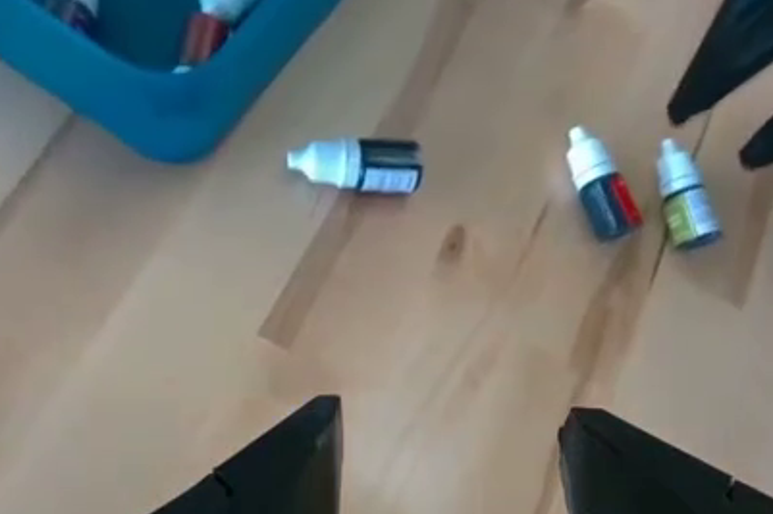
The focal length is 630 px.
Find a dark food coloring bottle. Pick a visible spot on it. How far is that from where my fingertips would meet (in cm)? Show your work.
Where the fingertips would meet: pixel (458, 427), depth ≈ 11.0 cm
Dark food coloring bottle: pixel (349, 164), depth ≈ 22.2 cm
Forward = object depth - fingertip depth = 22.2 - 11.0 = 11.2 cm
Right of the fingertips ≈ -2.8 cm
Down from the fingertips ≈ -7.4 cm
Straight-line distance = √(forward² + right² + down²) = √(11.2² + (-2.8)² + (-7.4)²) = 13.7 cm
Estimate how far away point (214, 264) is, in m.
0.22
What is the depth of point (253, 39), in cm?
18.6
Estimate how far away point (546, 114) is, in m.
0.27
